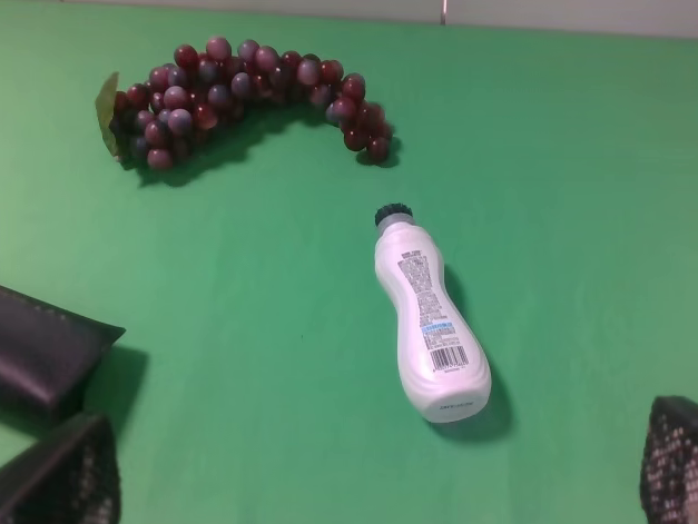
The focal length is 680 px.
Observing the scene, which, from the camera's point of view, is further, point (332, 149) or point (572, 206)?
point (332, 149)

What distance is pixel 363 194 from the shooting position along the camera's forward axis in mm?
503

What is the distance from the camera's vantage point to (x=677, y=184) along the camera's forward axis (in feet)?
1.619

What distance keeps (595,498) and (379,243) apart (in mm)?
191

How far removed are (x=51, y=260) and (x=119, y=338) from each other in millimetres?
91

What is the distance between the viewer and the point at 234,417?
0.392 metres

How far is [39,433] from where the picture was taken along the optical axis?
1.280 ft

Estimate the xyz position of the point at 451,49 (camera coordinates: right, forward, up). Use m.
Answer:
(0.093, 0.617, 0.192)

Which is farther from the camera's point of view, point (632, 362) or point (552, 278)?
point (552, 278)

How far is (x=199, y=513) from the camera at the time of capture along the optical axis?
1.173 feet

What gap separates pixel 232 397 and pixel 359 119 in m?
0.231

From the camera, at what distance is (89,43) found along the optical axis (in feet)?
2.146

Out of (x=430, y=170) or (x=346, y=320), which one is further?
(x=430, y=170)

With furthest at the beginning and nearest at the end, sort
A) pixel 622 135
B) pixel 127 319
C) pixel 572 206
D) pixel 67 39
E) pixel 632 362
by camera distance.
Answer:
1. pixel 67 39
2. pixel 622 135
3. pixel 572 206
4. pixel 127 319
5. pixel 632 362

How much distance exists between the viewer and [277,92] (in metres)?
0.544

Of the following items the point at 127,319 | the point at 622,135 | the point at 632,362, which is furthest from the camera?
the point at 622,135

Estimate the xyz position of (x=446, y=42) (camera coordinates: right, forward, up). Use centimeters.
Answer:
(9.0, 62.4, 20.1)

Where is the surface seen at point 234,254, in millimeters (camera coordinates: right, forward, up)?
(-80, 472, 5)

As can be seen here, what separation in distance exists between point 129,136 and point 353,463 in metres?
0.305

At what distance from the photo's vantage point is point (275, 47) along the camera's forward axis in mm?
637

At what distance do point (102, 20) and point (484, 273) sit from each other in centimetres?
47.5

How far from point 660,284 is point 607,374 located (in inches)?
3.21

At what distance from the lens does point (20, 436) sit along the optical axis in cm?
38.9
